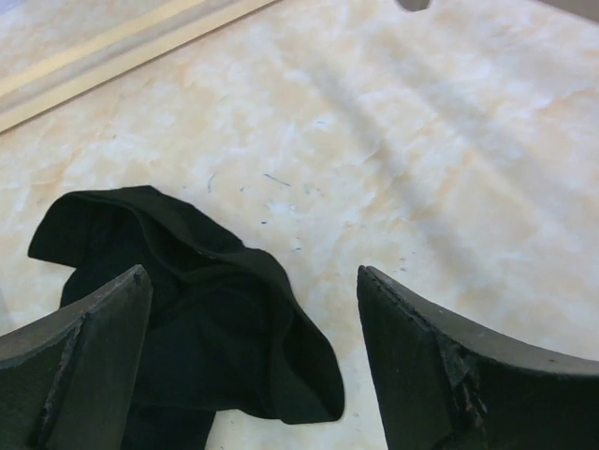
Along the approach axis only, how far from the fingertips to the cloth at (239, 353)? 0.9 in
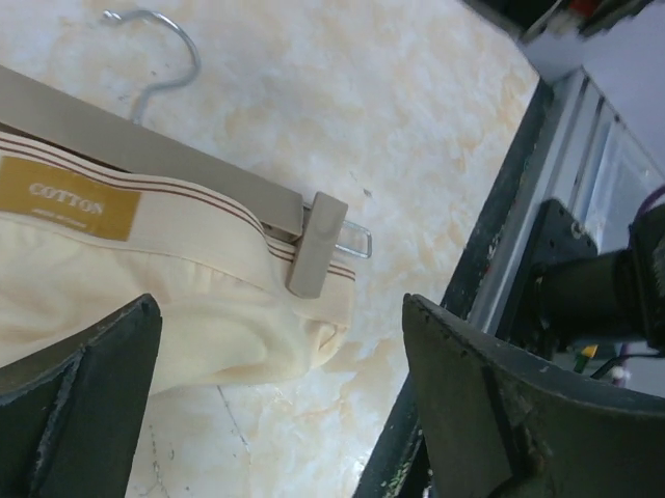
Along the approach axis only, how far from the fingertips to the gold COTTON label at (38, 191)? 1.9 in
